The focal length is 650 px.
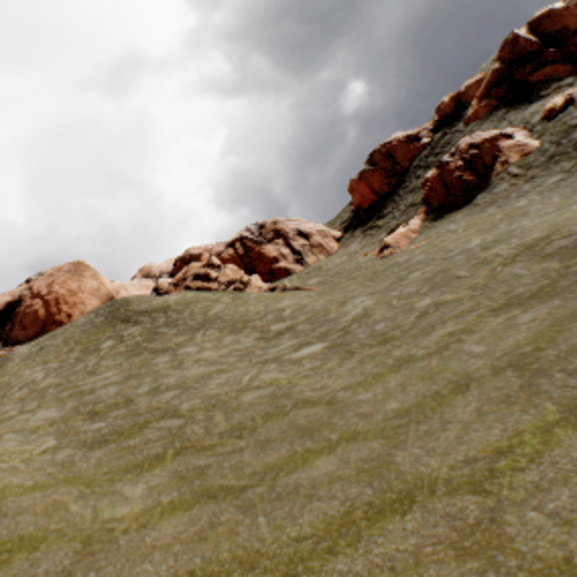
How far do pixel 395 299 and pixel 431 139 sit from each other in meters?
27.5

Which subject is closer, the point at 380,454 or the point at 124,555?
the point at 124,555

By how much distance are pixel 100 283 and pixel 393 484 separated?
4138 centimetres

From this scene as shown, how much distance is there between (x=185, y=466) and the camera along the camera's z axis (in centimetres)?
1549

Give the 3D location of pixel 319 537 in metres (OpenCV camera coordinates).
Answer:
(0.36, 3.77, 10.68)

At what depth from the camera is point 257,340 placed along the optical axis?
26.8 meters

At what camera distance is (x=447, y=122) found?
48.4 meters

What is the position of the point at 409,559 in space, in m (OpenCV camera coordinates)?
(1.47, 3.54, 9.48)

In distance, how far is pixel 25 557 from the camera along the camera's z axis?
484 inches

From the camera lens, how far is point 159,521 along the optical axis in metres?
12.8

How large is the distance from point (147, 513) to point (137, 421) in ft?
22.7

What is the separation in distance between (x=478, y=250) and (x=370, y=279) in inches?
258

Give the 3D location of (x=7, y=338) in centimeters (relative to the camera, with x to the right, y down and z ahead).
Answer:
(-2187, 392, 4781)

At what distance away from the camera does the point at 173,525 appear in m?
12.5

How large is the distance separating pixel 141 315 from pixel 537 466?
2739 cm

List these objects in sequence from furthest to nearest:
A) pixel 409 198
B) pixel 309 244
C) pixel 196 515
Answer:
pixel 309 244
pixel 409 198
pixel 196 515

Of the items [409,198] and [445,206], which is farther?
[409,198]

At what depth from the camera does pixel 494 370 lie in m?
14.7

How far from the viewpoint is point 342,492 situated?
11858mm

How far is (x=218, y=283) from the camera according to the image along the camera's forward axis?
39756mm

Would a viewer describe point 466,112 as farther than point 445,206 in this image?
Yes

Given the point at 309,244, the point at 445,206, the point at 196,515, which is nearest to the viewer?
the point at 196,515

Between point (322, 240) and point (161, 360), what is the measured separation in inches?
955
